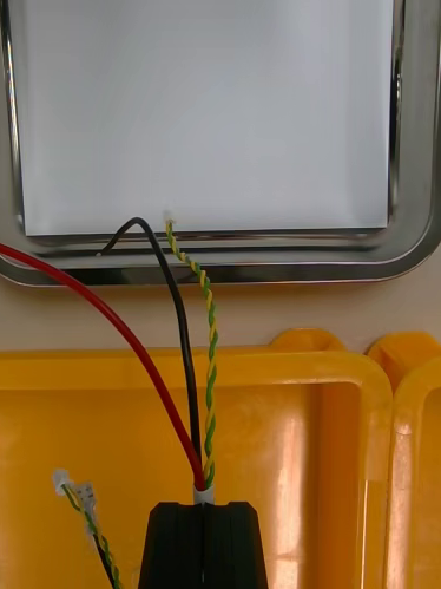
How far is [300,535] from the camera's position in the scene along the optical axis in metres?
0.316

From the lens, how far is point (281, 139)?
0.864 feet

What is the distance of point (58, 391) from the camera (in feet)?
0.965

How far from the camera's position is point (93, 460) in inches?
11.95

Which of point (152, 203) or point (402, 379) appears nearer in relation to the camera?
point (402, 379)

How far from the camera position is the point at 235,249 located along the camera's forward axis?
266 mm

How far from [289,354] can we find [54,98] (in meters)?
0.191

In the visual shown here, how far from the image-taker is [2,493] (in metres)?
0.307

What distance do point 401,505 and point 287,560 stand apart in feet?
0.391

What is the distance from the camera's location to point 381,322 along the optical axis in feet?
0.946

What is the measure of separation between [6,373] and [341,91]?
23.2cm

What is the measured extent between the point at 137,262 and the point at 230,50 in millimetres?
128

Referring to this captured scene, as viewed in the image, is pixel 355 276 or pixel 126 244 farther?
pixel 126 244

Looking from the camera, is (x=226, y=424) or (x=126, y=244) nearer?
(x=126, y=244)

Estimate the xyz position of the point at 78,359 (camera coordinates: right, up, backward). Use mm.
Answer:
(-68, -31, -222)

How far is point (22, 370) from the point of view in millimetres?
222

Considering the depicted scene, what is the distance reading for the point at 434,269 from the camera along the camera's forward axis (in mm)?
282

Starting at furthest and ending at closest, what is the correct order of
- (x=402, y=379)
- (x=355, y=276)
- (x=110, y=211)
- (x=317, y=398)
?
(x=317, y=398)
(x=110, y=211)
(x=355, y=276)
(x=402, y=379)

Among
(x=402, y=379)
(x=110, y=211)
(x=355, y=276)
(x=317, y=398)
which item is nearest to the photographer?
(x=402, y=379)

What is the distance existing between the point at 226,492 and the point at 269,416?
61mm

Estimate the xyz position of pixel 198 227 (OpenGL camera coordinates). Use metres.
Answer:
(-0.013, 0.039, -0.273)

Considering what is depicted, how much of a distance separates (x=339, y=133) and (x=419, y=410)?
0.504 ft

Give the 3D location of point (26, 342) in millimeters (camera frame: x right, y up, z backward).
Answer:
(-123, -31, -292)
